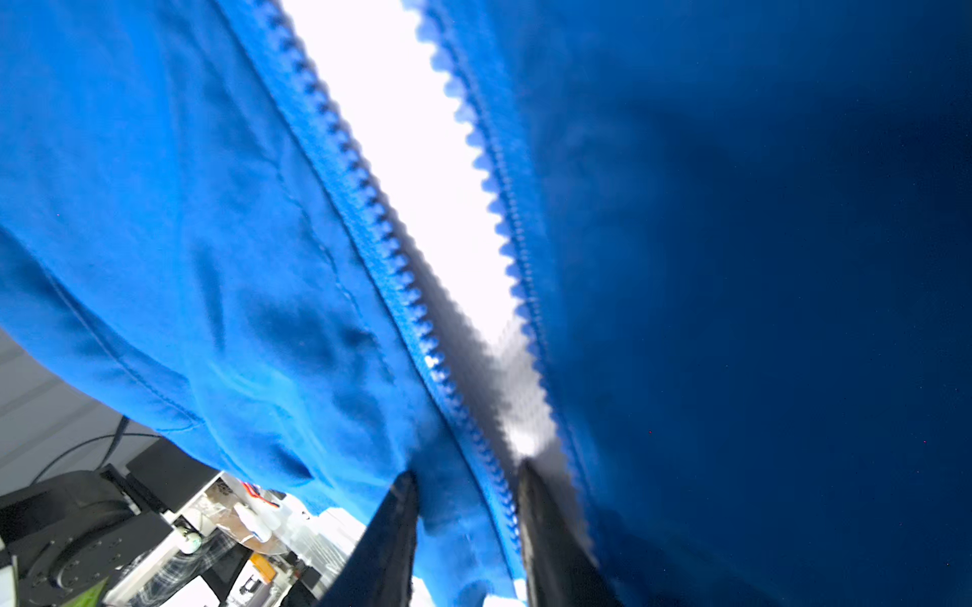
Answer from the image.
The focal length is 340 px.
- how much to move the arm left or right and up or down so it lines up with the zipper teeth at x=376, y=213
- 0.7 inches left / 2.9 inches up.
- How far off is the zipper teeth at x=376, y=213 from whoever took this picture?
- 2.5 inches.
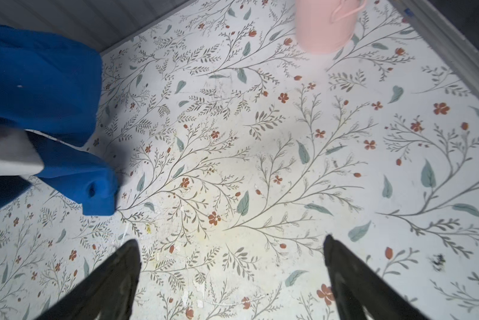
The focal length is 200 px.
- how much to move the arm left or right and up or down so it lines up with the pink bucket at x=331, y=3
- 4.6 inches right / 4.5 inches up.
- How far off is the pink bucket at x=331, y=3 from whoever took this picture?
- 10.0 inches.
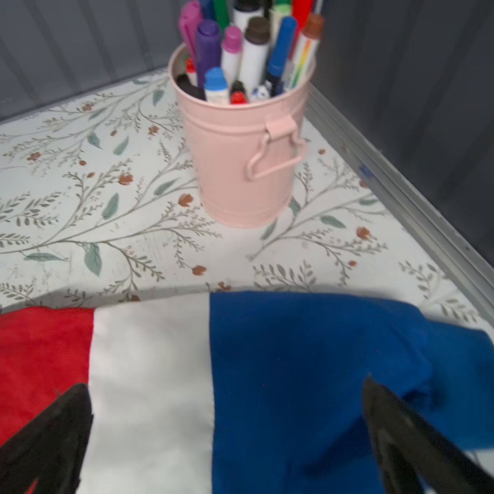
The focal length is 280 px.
- how much to move the arm left or right and up or down so it lines up with the pink pen cup at x=248, y=146
- 0.3 inches right / 2.4 inches up.
- How far off is the pink pen cup at x=248, y=146 from whoever took this picture?
- 7.1 inches.
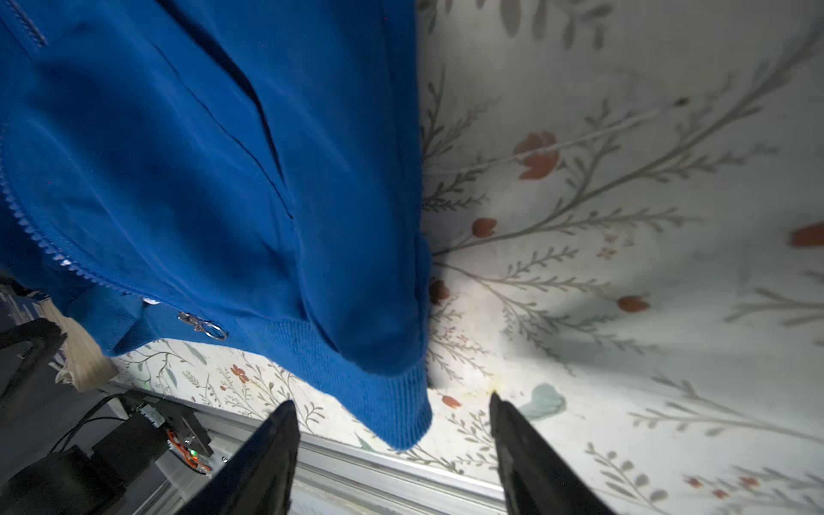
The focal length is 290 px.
- How far off is the zipper slider at x=201, y=326 from whoever took this picture?
- 7.8 inches.
